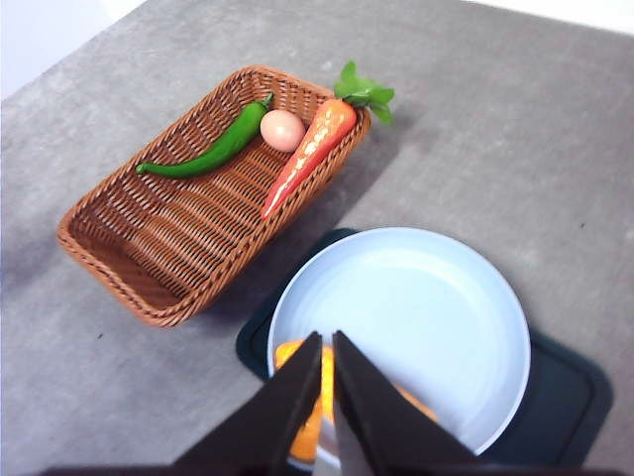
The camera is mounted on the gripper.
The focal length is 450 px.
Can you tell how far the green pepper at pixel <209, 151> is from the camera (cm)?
49.9
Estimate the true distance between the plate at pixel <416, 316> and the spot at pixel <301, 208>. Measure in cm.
14.8
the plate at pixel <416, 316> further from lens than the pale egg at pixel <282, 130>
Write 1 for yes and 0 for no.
0
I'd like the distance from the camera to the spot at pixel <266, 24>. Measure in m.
0.693
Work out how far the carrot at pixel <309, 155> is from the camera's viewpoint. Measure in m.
0.432
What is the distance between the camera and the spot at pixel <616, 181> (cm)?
42.8
